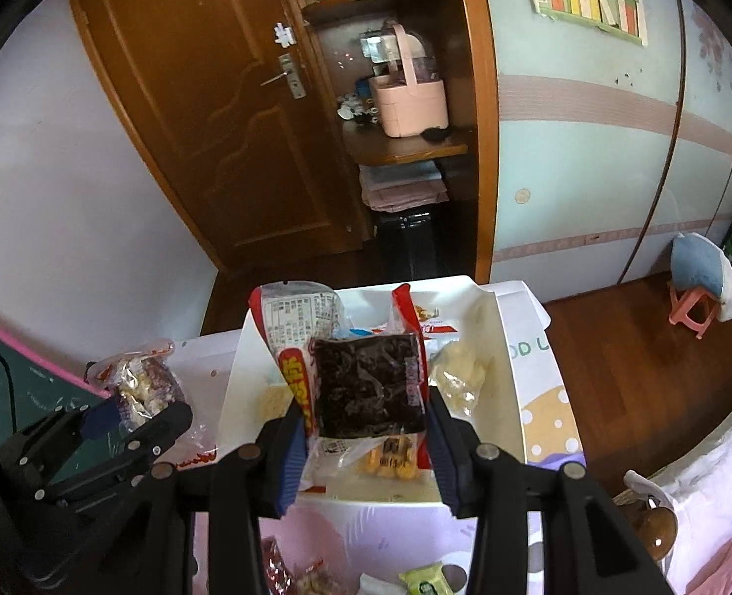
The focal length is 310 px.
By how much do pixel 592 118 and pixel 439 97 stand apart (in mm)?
418

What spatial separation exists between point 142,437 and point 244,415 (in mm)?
240

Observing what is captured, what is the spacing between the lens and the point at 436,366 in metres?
0.31

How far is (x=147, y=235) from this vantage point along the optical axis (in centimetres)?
106.0

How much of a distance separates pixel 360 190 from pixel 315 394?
130.7 cm

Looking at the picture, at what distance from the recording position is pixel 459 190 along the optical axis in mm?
833

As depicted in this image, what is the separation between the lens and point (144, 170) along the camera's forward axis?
40.69 inches

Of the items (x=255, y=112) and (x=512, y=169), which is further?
(x=255, y=112)

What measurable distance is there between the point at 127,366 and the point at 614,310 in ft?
5.01

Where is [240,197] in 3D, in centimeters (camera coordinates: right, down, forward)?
(-58.5, -47.5, 128.4)

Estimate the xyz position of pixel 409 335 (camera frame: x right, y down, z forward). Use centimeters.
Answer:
(1.5, 1.4, 10.8)

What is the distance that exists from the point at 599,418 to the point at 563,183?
812 millimetres

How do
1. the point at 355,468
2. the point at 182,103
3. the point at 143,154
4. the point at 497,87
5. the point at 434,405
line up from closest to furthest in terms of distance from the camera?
the point at 434,405 → the point at 355,468 → the point at 497,87 → the point at 182,103 → the point at 143,154

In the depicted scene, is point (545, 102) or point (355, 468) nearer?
point (355, 468)

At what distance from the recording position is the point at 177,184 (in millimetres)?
1181

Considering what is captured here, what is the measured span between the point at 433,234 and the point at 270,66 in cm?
89.8

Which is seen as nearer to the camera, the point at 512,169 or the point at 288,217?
the point at 512,169

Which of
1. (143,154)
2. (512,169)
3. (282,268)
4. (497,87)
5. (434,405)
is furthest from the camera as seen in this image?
(282,268)

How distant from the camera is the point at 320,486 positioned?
301 millimetres

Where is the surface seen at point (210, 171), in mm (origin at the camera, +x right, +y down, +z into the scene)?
(-699, -580, 1156)

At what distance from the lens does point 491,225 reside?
0.77 metres

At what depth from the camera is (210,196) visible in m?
1.26

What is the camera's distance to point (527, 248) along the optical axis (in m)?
0.87
